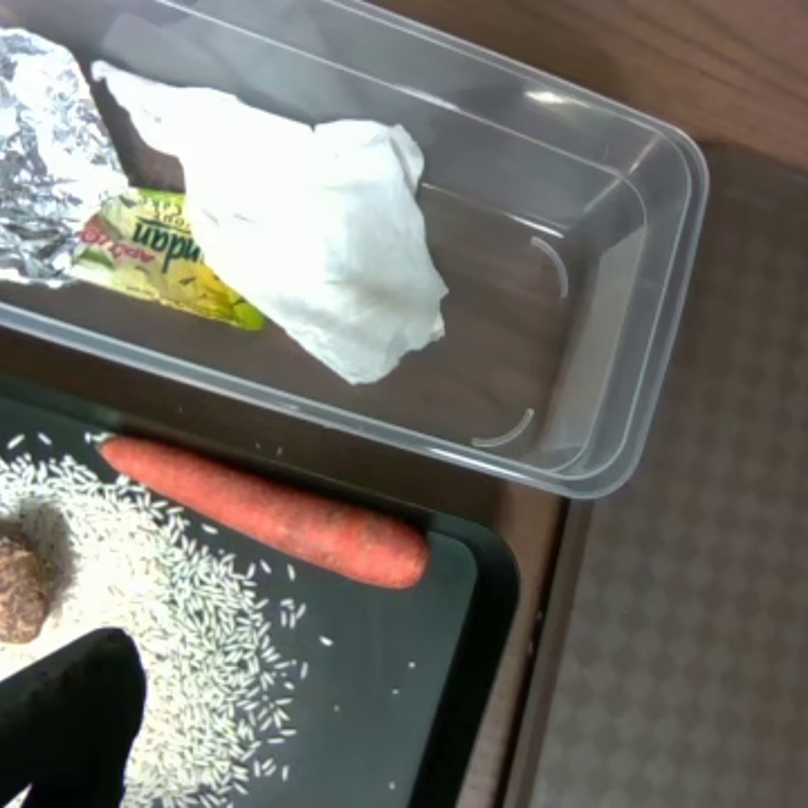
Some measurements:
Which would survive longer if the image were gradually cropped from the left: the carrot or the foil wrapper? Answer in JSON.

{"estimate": "the carrot"}

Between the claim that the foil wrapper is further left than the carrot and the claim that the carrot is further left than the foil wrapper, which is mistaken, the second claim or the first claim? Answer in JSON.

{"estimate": "the second claim"}

